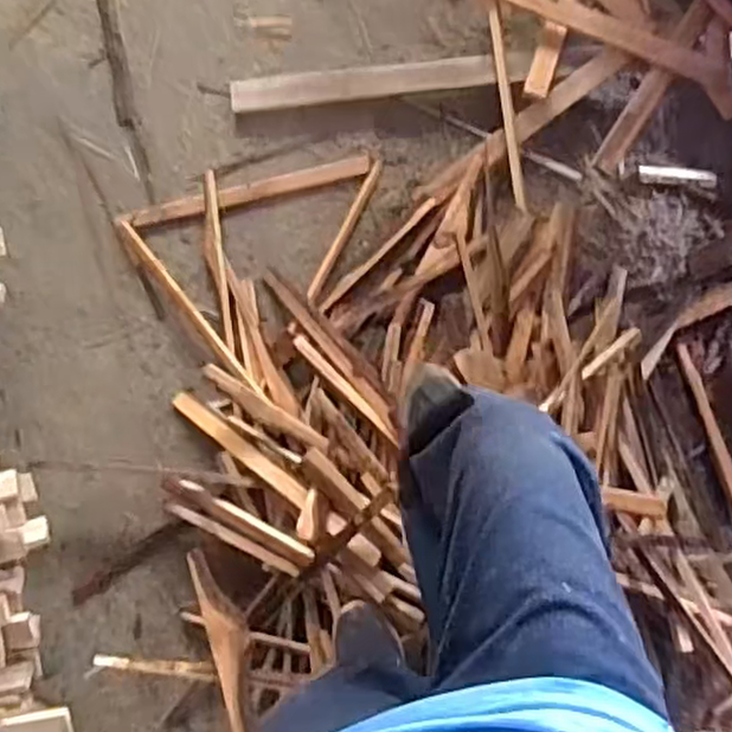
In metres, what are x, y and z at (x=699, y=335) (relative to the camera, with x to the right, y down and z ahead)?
(0.627, -0.058, 1.550)

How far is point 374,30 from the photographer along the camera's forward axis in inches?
63.07

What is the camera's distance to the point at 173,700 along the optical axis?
142.0cm

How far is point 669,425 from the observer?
150.6 cm

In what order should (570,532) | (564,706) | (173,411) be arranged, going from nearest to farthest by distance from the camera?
(564,706) → (570,532) → (173,411)

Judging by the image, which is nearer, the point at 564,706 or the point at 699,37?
the point at 564,706

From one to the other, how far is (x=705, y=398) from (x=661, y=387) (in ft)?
0.26

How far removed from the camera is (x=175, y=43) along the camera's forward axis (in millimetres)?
1563

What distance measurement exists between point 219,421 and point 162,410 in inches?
4.62

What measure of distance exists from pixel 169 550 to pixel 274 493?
9.00 inches

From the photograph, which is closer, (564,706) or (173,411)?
(564,706)

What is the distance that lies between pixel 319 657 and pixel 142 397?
565 mm

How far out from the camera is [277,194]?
158.4 cm

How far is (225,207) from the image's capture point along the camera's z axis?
1.58m

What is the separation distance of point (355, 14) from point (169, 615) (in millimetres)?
1200

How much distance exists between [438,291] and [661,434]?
18.92 inches

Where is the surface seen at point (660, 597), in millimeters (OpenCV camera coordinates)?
(460, 363, 1290)

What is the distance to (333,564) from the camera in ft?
4.27

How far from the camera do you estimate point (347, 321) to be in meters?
1.50

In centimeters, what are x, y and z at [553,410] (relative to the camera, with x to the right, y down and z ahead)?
(29.3, 6.9, 128.3)

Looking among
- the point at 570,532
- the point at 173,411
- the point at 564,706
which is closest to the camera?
the point at 564,706

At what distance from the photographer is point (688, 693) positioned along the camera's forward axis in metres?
1.43
